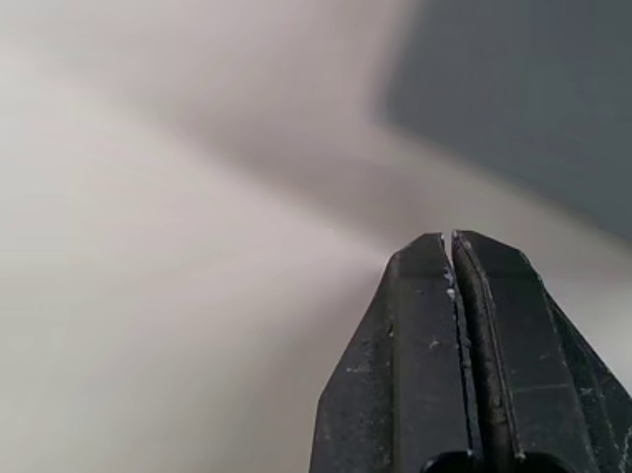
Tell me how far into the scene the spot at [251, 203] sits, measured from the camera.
110 millimeters

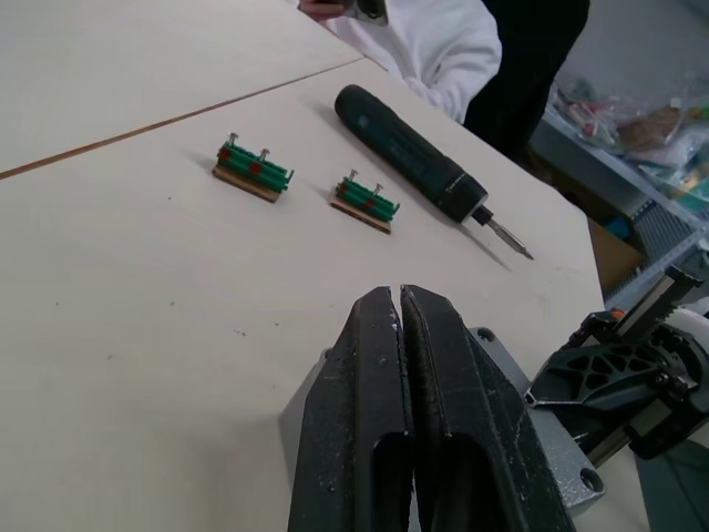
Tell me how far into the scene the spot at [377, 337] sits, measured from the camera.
74 millimeters

